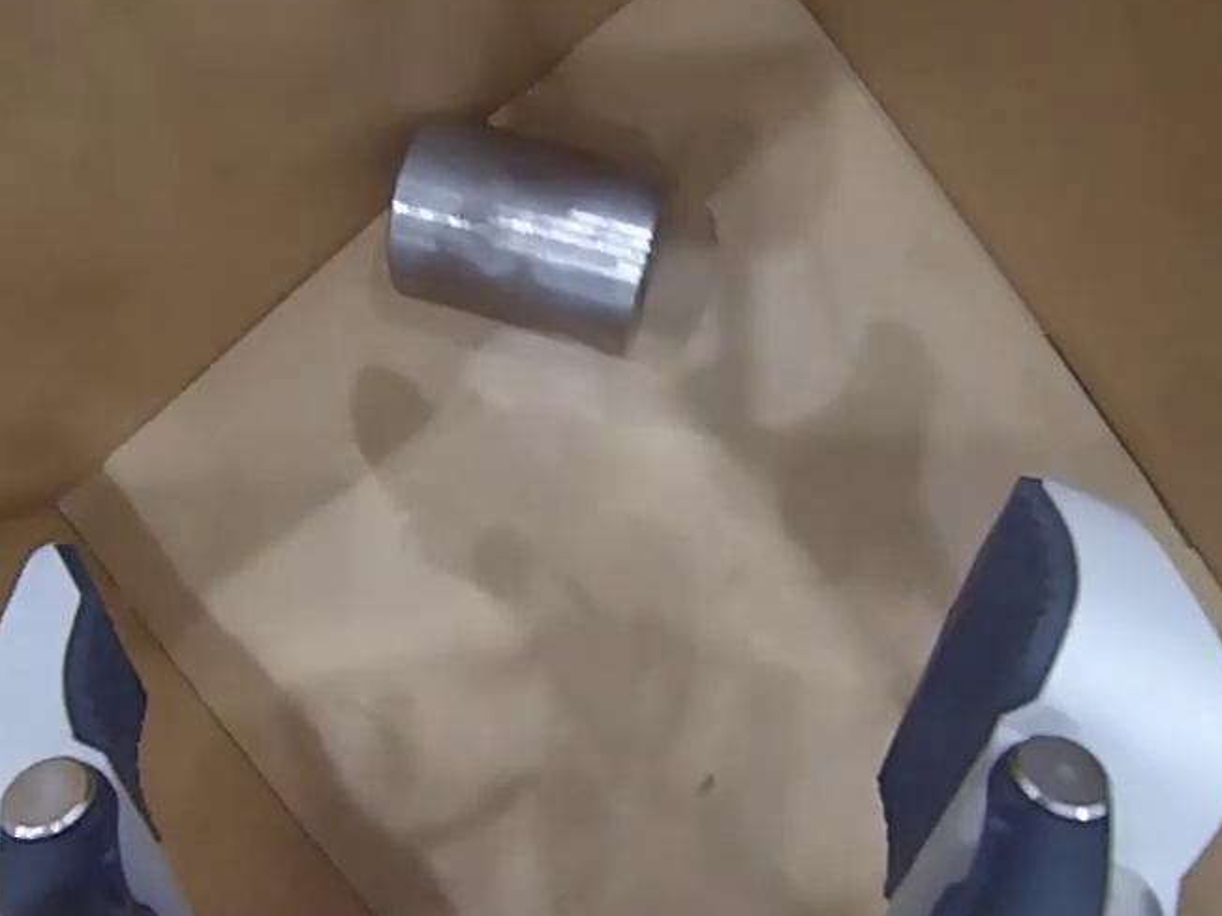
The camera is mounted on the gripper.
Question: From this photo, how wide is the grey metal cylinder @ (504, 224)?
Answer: 1.5 inches.

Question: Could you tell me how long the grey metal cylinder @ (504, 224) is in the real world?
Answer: 2.2 inches.

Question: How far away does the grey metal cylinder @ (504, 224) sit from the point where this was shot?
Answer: 7.1 inches.

